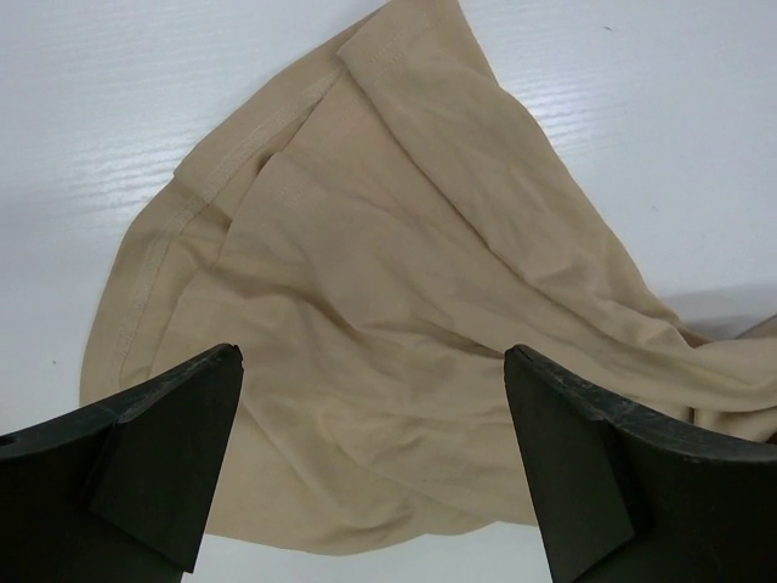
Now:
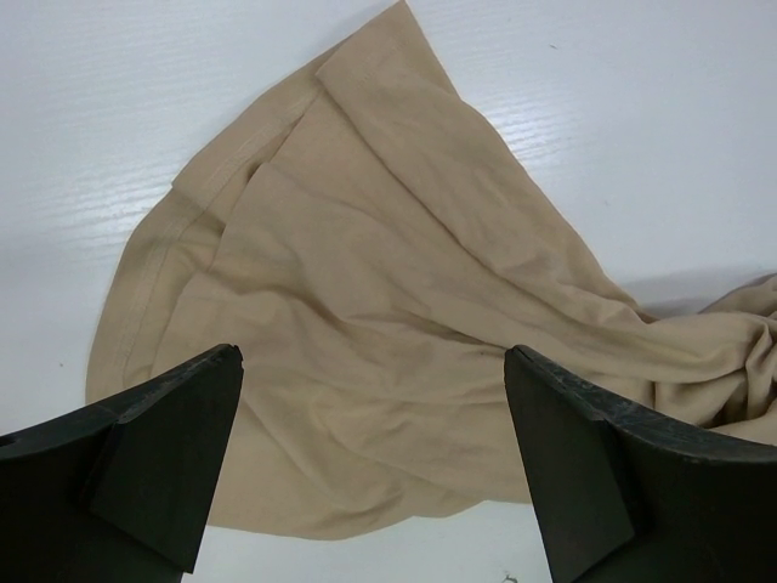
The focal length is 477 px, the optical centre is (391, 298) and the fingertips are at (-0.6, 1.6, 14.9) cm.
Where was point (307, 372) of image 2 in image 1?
[316, 381]
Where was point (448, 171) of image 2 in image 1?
[481, 168]
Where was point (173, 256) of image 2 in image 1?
[174, 252]
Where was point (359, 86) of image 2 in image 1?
[386, 68]
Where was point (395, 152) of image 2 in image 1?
[422, 144]
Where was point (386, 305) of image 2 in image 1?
[405, 314]
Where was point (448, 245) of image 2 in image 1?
[476, 250]
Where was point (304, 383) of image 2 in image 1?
[312, 393]
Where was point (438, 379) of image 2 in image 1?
[458, 396]
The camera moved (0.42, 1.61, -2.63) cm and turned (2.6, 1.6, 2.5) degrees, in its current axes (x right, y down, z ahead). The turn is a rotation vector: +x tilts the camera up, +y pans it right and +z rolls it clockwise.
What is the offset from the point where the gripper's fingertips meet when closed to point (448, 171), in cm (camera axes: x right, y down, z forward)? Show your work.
Match in image 1: (481, 168)
Lens distortion: small
Corrected for the turn = (481, 168) rotated by (-2.6, -1.6, -2.5) degrees = (461, 188)
Shift in y = 188 - 171 = 17 px
Pixels from centre = 188 - 298 = -110 px
Depth = (focal length * move down - pixels from centre * move ahead) / shift = (477 * 1.61 - (-110) * (-2.63)) / 17 = (767.97 - 289.3) / 17 = 478.67 / 17 = 28.2 cm
Right of the camera = (x - centre x) * depth / focal length = (448 - 391) * 28.2 / 477 = 3.4 cm
Down from the camera = (y - centre y) * depth / focal length = (171 - 298) * 28.2 / 477 = -7.5 cm
Offset = (right, down, depth) - fingertips = (3.4, -7.5, 28.2) - (-0.6, 1.6, 14.9) = (4.0, -9.1, 13.3) cm
Between the fingers? no
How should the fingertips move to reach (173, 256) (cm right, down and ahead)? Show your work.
Match in image 1: (174, 252)
Lens distortion: small
Corrected for the turn = (174, 252) rotated by (-2.6, -1.6, -2.5) degrees = (157, 283)
Shift in y = 283 - 256 = 27 px
Pixels from centre = 283 - 298 = -15 px
Depth = (focal length * move down - pixels from centre * move ahead) / shift = (477 * 1.61 - (-15) * (-2.63)) / 27 = (767.97 - 39.45) / 27 = 728.52 / 27 = 27.0 cm
Right of the camera: about -12.5 cm
Down from the camera: about -2.4 cm
Offset = (right, down, depth) - fingertips = (-12.5, -2.4, 27.0) - (-0.6, 1.6, 14.9) = (-11.9, -4.0, 12.1) cm
Between the fingers? no
